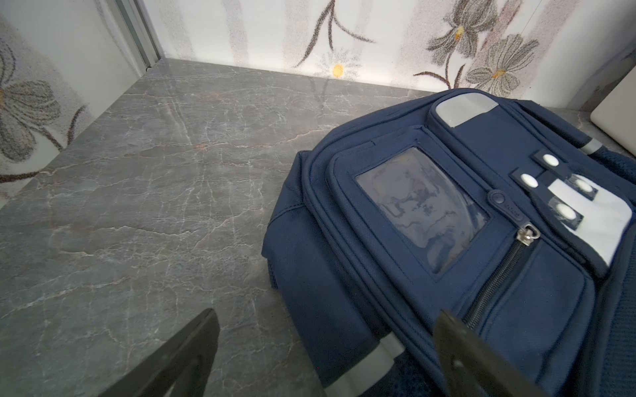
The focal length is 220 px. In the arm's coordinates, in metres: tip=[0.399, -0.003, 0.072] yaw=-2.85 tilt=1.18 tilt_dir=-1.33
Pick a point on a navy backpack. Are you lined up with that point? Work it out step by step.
Navy backpack: at (455, 204)
Going straight down, the gripper lands at: (310, 347)
Gap right in the picture ≈ 0.102 m
Gap up in the picture ≈ 0.078 m
Picture right, in the arm's axes = (cos(yaw), sin(yaw)) = (cos(-2.85), sin(-2.85)) = (-0.958, -0.287)
Picture up, in the arm's axes = (-sin(yaw), cos(yaw)) = (0.287, -0.958)
Move = gap right × picture right + gap up × picture up = 0.102 × (-0.958, -0.287) + 0.078 × (0.287, -0.958) = (-0.075, -0.104) m
New position = tip + move = (0.399, -0.003) + (-0.075, -0.104) = (0.324, -0.107) m
Length of the move = √((-0.075)² + (-0.104)²) = 0.128 m
Lined up (within 0.02 m)? 0.128 ≥ 0.02, so no
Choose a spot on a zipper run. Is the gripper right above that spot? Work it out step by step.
Zipper run: at (528, 233)
Going straight down, the gripper lands at: (310, 347)
Gap right in the picture ≈ 0.147 m
Gap up in the picture ≈ 0.058 m
Picture right, in the arm's axes = (cos(yaw), sin(yaw)) = (cos(-2.85), sin(-2.85)) = (-0.958, -0.287)
Picture up, in the arm's axes = (-sin(yaw), cos(yaw)) = (0.287, -0.958)
Move = gap right × picture right + gap up × picture up = 0.147 × (-0.958, -0.287) + 0.058 × (0.287, -0.958) = (-0.124, -0.098) m
New position = tip + move = (0.399, -0.003) + (-0.124, -0.098) = (0.275, -0.101) m
Length of the move = √((-0.124)² + (-0.098)²) = 0.158 m
Lined up (within 0.02 m)? 0.158 ≥ 0.02, so no
